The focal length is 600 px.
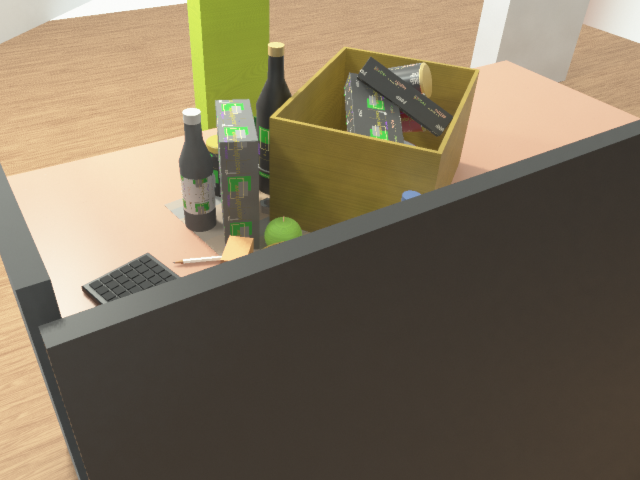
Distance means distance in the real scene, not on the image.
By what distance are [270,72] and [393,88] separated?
230mm

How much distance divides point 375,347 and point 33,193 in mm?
943

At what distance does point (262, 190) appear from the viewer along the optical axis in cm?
124.0

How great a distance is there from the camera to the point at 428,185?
99.3 cm

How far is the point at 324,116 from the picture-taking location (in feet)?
4.264

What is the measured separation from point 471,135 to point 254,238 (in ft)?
2.312

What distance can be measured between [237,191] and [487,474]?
1.945 ft

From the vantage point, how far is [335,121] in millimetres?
1390

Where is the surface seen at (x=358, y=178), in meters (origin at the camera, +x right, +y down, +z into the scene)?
(0.066, -0.106, 1.034)

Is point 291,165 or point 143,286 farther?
point 291,165

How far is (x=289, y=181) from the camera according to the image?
109.0cm

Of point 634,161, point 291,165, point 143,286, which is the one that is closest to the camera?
point 634,161

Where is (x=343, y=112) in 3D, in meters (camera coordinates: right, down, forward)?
(0.055, -0.302, 1.415)

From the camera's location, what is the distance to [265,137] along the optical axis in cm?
116.1

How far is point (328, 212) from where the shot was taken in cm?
109.8

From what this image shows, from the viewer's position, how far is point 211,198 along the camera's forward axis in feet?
3.594

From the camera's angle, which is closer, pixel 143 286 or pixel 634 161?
pixel 634 161

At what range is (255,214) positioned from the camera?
3.418 feet

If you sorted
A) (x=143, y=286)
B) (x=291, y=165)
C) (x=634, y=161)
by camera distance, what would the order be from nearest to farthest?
(x=634, y=161), (x=143, y=286), (x=291, y=165)

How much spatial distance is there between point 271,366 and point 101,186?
35.74 inches

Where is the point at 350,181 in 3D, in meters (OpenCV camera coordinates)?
(0.053, -0.102, 1.043)

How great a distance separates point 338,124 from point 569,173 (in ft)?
3.007
